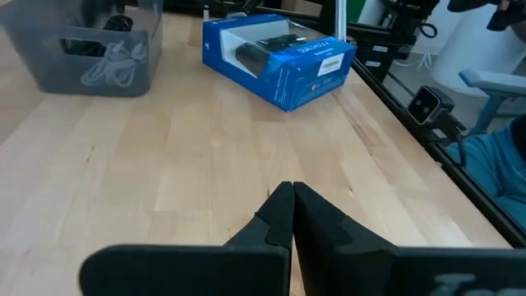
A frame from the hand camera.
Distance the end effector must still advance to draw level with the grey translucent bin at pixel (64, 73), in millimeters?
208 mm
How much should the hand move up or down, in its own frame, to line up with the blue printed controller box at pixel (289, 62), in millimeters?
up 45 mm
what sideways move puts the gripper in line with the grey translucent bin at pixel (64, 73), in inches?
left 9.3 in
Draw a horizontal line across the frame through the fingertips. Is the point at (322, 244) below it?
yes
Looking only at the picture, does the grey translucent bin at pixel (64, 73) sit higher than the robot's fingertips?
yes
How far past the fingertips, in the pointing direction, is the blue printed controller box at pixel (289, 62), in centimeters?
26.3 cm
